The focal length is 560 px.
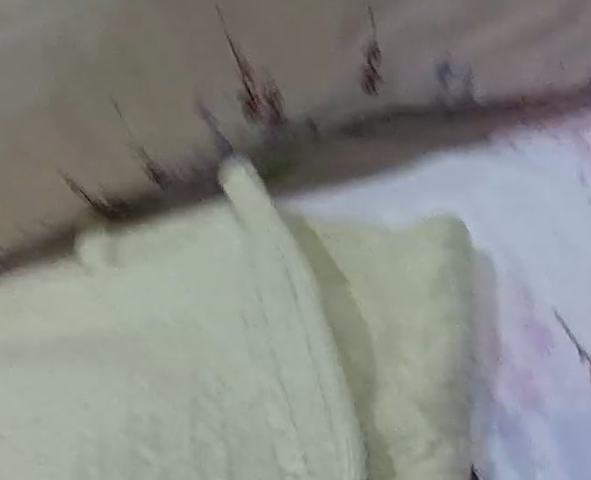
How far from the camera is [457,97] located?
0.27 m

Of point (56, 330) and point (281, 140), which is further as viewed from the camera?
point (281, 140)

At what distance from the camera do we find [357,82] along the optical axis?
253 millimetres

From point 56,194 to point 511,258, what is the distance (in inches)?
8.55

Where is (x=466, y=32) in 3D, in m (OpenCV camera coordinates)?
(0.074, -0.099, 0.235)

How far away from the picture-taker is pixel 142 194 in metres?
0.28

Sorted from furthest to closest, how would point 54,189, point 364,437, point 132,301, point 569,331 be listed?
point 54,189, point 132,301, point 569,331, point 364,437

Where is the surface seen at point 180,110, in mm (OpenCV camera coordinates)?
(-52, -60, 243)

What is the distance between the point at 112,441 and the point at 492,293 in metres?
0.14

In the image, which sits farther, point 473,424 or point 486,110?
point 486,110

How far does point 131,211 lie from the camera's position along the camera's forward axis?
0.28m

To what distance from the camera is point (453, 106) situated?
0.897 ft

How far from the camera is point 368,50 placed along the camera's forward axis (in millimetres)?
237

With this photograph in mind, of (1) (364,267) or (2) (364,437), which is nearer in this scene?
(2) (364,437)

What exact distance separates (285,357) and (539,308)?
0.09 m

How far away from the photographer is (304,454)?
0.459 feet

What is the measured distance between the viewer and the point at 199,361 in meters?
0.19

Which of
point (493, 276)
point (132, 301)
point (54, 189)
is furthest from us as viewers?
point (54, 189)

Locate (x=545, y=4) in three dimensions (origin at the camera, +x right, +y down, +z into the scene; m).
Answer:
(0.111, -0.118, 0.227)

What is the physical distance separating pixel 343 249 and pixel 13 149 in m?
0.17

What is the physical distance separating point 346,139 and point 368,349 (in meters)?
0.16

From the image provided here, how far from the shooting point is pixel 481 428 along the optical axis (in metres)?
0.14

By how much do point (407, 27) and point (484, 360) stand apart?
15.0 centimetres
